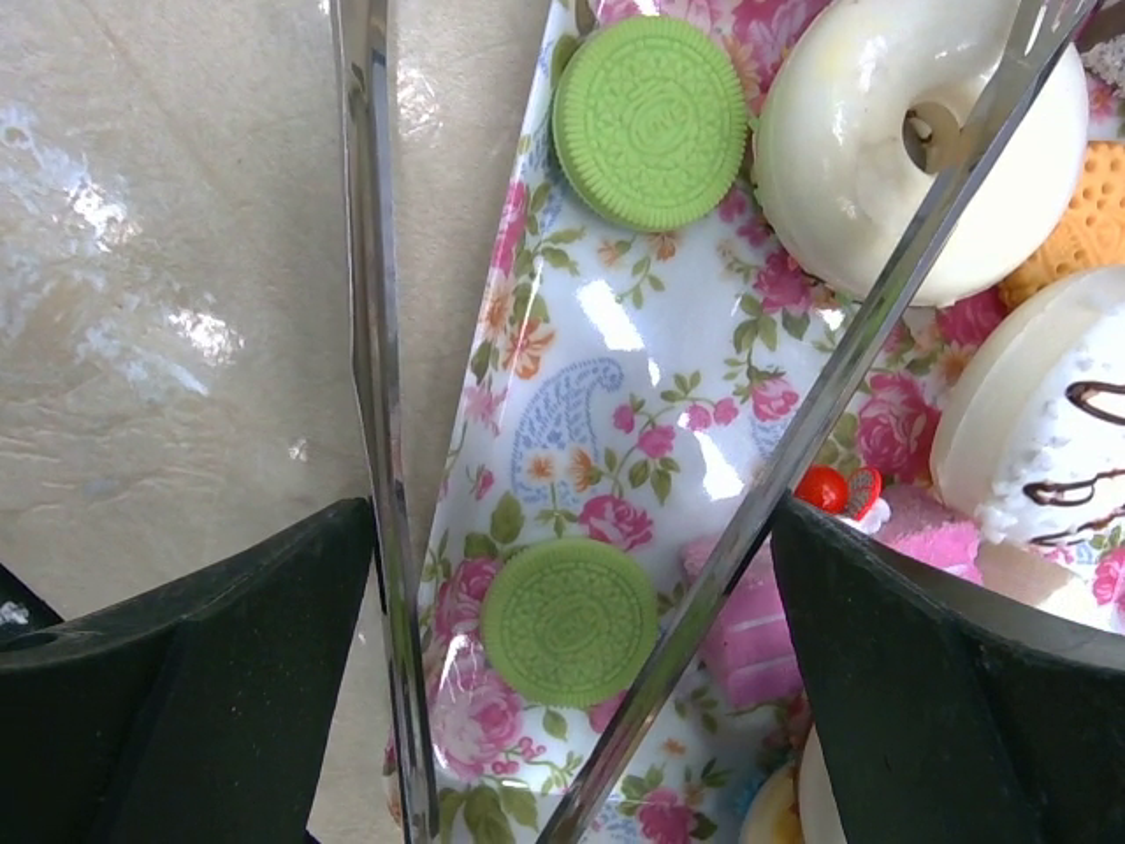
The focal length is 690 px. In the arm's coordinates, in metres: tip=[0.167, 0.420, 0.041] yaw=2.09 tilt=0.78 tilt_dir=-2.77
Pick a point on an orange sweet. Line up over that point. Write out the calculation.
Orange sweet: pixel (1087, 238)
Going straight down, the gripper lands at: (556, 495)
Gap right in the image ≈ 0.131 m
Gap up in the image ≈ 0.064 m
Image right, in the arm's axes = (cos(yaw), sin(yaw)) = (cos(2.09), sin(2.09)) = (-0.496, 0.868)
Image up, in the arm's axes = (-sin(yaw), cos(yaw)) = (-0.868, -0.496)
Move = gap right × image right + gap up × image up = 0.131 × (-0.496, 0.868) + 0.064 × (-0.868, -0.496) = (-0.121, 0.082) m
New position = tip + move = (0.167, 0.420) + (-0.121, 0.082) = (0.046, 0.502) m
Distance to move = √((-0.121)² + 0.082²) = 0.146 m
Lined up before moving (within 0.02 m)? 0.146 ≥ 0.02, so no
